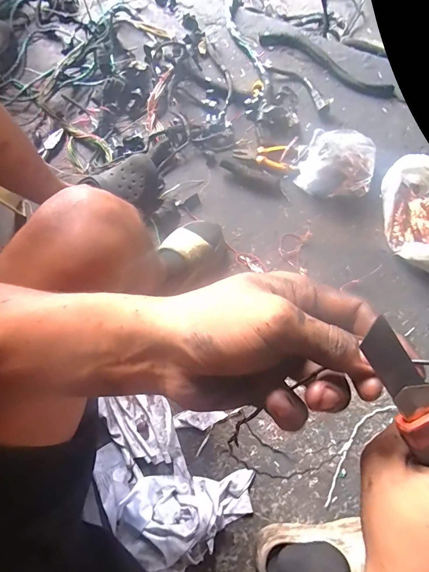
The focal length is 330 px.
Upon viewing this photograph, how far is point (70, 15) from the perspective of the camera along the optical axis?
36.61 inches

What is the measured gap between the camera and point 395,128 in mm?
812

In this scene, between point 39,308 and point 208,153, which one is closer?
point 39,308

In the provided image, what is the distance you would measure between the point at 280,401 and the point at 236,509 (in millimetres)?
610

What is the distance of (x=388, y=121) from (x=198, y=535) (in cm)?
99.9

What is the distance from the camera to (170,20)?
93.5cm

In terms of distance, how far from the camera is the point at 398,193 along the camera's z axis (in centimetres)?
74.8

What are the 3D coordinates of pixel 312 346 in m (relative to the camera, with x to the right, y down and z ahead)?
(0.047, 0.029, 0.158)

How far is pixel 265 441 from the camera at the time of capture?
67.4 cm

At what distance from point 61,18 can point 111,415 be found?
42.37 inches

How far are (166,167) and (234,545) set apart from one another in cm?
82.5

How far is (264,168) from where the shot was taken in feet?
2.631

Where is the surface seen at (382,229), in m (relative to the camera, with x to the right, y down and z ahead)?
(0.387, -0.131, 0.759)

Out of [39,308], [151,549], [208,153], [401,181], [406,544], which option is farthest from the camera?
[208,153]

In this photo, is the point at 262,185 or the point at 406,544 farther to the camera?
the point at 262,185

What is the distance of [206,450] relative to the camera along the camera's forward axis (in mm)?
672

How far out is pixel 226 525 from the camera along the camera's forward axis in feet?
2.079

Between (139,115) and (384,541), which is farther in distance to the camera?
(139,115)

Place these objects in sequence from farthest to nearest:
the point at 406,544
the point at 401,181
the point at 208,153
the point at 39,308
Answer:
the point at 208,153, the point at 401,181, the point at 39,308, the point at 406,544

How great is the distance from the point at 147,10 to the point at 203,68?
0.268m

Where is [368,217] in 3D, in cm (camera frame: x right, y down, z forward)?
(35.8, -16.1, 76.7)

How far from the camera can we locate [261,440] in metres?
0.675

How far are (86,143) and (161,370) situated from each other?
2.728 ft
